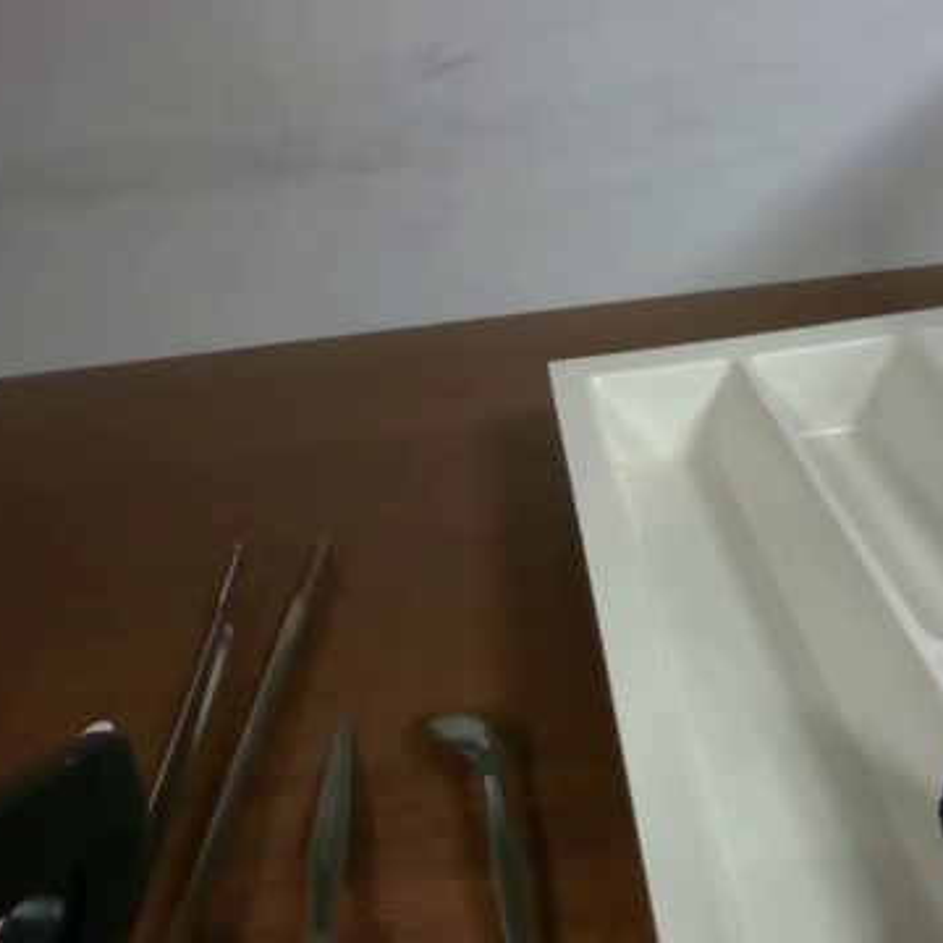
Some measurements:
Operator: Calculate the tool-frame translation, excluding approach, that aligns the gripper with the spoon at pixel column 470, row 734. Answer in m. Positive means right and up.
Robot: [-0.028, -0.142]
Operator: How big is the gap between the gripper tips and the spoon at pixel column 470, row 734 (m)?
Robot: 0.214
